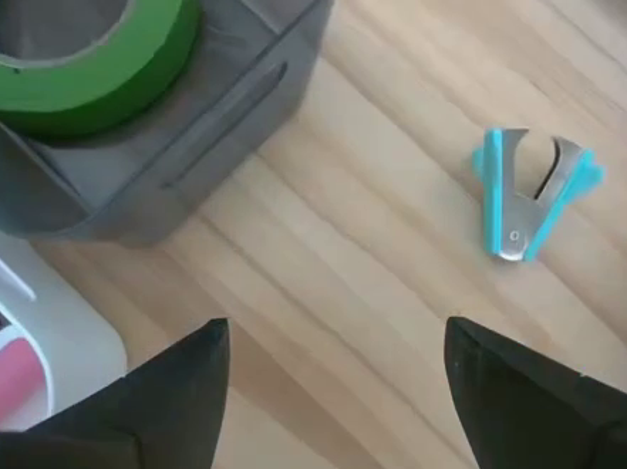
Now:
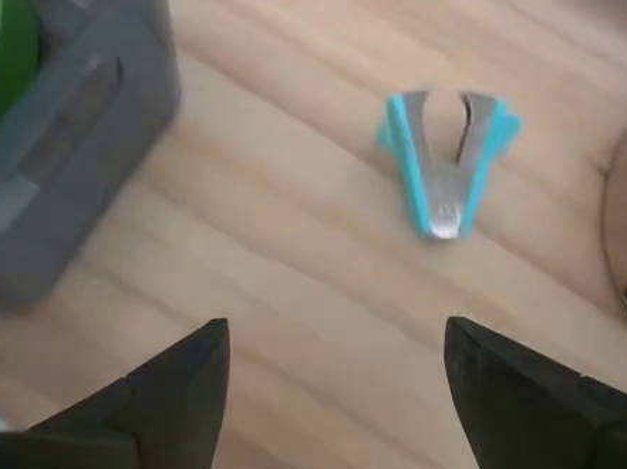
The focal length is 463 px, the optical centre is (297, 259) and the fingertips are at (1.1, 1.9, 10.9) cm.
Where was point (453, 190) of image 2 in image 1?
[526, 220]
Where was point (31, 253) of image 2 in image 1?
[174, 203]
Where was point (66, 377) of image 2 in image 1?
[169, 307]
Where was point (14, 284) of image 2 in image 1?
[150, 226]
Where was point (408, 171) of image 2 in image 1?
[491, 196]
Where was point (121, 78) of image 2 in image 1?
[280, 79]
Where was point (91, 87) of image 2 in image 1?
[262, 85]
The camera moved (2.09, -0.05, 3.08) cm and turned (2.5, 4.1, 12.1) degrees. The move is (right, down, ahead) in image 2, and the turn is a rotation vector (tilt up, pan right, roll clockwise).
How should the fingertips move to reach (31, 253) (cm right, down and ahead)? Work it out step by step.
Match in image 1: (174, 203)
Lens distortion: small
Without the rotation = (174, 203) rotated by (-2.5, -4.1, -12.1) degrees = (131, 253)
Parallax in x = 131 − 31 = 100 px
Pixels from centre = 131 − 297 = -166 px
Depth = (focal length × move right − pixels from centre × move ahead) ÷ parallax = (463 × 2.09 − (-166) × 3.08) ÷ 100 = (967.67 − (-511.28)) ÷ 100 = 1478.95 ÷ 100 = 14.8 cm
Right of the camera = (x − centre x) × depth ÷ focal length = (31 − 297) × 14.8 ÷ 463 = -8.5 cm
Down from the camera = (y − centre y) × depth ÷ focal length = (253 − 259) × 14.8 ÷ 463 = -0.2 cm
From the fingertips = (right, down, depth) − fingertips = (-8.5, -0.2, 14.8) − (1.1, 1.9, 10.9) = (-9.6, -2.1, 3.9) cm
Between the fingers? no
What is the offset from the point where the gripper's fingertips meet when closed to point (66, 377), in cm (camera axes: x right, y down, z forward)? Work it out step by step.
Match in image 1: (169, 307)
Lens distortion: small
Without the rotation = (169, 307) rotated by (-2.5, -4.1, -12.1) degrees = (147, 359)
Parallax in x = 147 − 66 = 81 px
Pixels from centre = 147 − 297 = -150 px
Depth = (focal length × move right − pixels from centre × move ahead) ÷ parallax = (463 × 2.09 − (-150) × 3.08) ÷ 81 = (967.67 − (-462)) ÷ 81 = 1429.67 ÷ 81 = 17.7 cm
Right of the camera = (x − centre x) × depth ÷ focal length = (66 − 297) × 17.7 ÷ 463 = -8.8 cm
Down from the camera = (y − centre y) × depth ÷ focal length = (377 − 259) × 17.7 ÷ 463 = 4.5 cm
From the fingertips = (right, down, depth) − fingertips = (-8.8, 4.5, 17.7) − (1.1, 1.9, 10.9) = (-9.9, 2.6, 6.8) cm
Between the fingers? no
